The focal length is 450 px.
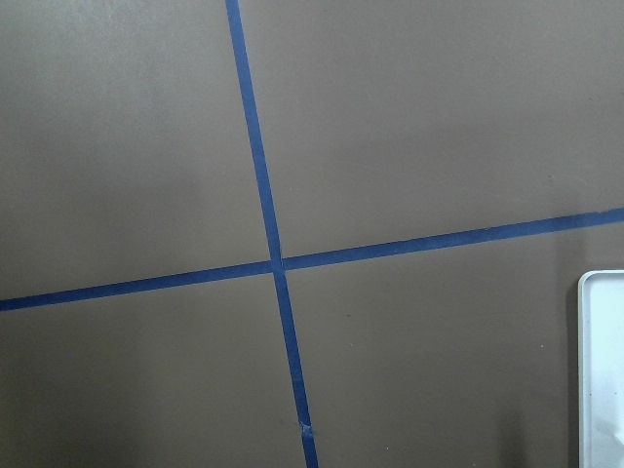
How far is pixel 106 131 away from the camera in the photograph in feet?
1.234

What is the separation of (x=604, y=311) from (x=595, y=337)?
0.020 metres

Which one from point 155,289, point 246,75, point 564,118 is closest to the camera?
point 564,118

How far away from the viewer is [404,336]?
346 millimetres

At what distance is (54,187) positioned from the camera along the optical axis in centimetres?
38.9

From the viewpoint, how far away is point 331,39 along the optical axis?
13.27 inches

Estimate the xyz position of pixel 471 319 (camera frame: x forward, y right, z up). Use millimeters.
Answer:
(335, 117, -61)

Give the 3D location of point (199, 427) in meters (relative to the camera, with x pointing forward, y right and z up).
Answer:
(0.383, -0.096, -0.161)

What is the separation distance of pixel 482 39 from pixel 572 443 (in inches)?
11.73

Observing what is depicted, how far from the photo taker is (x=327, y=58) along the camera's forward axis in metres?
0.339

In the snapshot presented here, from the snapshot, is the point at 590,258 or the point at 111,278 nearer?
the point at 590,258

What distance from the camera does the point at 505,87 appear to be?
1.044 feet

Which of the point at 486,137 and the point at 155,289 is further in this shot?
the point at 155,289

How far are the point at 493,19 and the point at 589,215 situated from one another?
15.3 cm

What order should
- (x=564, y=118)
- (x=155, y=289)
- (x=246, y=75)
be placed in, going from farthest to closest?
1. (x=155, y=289)
2. (x=246, y=75)
3. (x=564, y=118)

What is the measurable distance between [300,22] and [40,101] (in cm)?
23.2

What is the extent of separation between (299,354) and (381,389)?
69 mm

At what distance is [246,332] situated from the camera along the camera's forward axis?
1.210ft

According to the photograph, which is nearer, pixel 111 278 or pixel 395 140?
pixel 395 140

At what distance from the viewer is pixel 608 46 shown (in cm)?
30.4

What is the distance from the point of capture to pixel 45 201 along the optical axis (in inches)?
15.44

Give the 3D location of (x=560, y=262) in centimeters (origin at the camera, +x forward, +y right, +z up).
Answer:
(32.1, 17.5, -1.8)

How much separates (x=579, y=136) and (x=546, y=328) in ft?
0.447
